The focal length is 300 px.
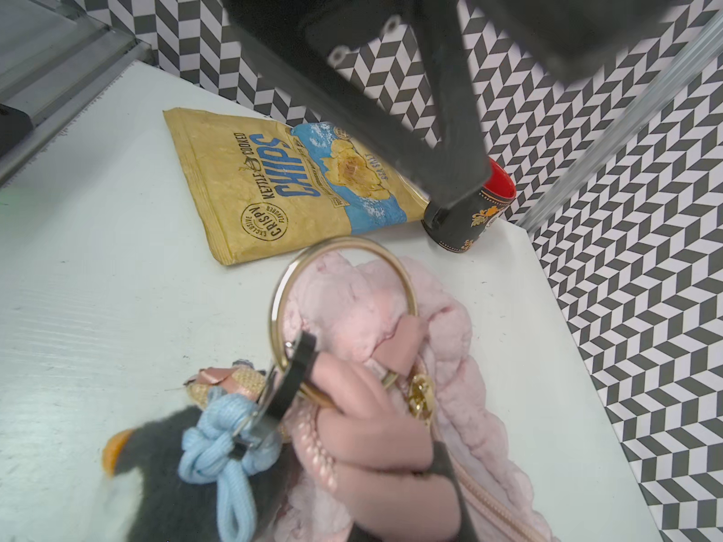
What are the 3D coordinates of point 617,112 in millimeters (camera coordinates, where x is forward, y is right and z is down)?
(479, 422, -244)

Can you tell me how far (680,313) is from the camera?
36.7 cm

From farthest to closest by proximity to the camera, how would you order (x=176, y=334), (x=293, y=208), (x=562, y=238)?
(x=562, y=238) → (x=293, y=208) → (x=176, y=334)

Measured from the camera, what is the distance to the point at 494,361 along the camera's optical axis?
39.8 cm

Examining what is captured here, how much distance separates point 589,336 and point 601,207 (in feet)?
0.687

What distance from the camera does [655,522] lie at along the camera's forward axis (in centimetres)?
34.5

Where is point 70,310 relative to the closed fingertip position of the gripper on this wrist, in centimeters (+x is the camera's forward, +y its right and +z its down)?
(14.2, -22.4, -2.6)

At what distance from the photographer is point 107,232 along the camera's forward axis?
0.918 ft

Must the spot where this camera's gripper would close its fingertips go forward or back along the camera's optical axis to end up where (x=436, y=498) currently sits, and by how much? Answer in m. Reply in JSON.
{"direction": "back", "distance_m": 0.018}

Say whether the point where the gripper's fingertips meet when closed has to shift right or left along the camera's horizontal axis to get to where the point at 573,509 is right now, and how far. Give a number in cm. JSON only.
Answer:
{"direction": "right", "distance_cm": 22.6}

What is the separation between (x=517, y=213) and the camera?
0.639 m

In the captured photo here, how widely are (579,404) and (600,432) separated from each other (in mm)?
41

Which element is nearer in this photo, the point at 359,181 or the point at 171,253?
the point at 171,253

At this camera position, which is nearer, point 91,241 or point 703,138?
point 91,241

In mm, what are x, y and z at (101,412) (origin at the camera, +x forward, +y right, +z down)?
(209, -171, 88)

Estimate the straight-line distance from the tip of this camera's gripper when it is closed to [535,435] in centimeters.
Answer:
35.9

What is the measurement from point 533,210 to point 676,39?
29.4 cm

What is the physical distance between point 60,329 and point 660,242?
0.667m

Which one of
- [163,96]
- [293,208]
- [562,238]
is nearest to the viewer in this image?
[293,208]

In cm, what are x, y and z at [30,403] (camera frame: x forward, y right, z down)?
(19.9, -20.4, 7.7)

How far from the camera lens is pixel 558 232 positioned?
571 mm

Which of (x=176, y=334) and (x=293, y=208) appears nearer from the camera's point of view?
(x=176, y=334)

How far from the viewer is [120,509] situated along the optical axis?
187 mm

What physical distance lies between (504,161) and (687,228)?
0.904 feet

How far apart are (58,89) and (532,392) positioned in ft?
2.123

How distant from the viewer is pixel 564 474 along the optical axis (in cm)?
34.1

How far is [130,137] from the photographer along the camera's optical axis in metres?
0.355
